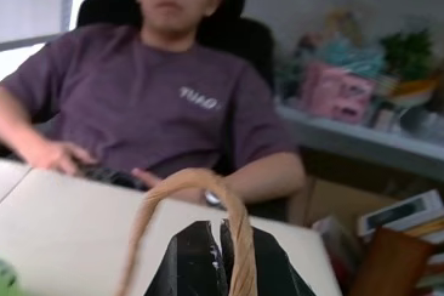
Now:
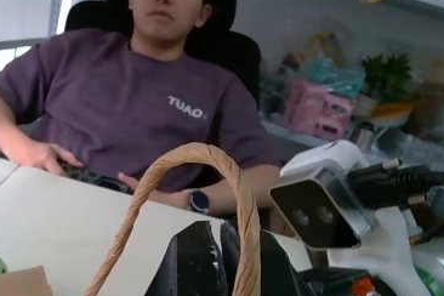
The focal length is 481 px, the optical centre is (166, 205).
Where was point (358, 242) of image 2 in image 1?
moved
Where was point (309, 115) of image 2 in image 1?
[328, 98]
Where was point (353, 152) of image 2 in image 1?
moved
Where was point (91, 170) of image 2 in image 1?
[106, 166]
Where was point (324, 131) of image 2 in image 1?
[343, 113]
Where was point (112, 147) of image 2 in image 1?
[126, 142]
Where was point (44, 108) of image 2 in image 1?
[58, 106]
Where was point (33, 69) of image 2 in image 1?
[45, 68]
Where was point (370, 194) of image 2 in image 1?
moved
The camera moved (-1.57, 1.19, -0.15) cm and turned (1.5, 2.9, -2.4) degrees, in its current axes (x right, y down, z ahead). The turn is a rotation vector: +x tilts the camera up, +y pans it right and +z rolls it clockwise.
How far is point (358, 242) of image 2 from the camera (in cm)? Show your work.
Match in image 1: it moved, so can't triangulate
Depth ≈ 23.1 cm
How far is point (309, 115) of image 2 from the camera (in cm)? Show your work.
Match in image 1: (328, 98)
Lens distortion: small
With the camera's turn undone = (328, 98) rotated by (-1.5, -2.9, 2.4) degrees = (305, 119)
Parallax in x = 305 − 309 = -4 px, too small to triangulate
Depth ≈ 143.0 cm
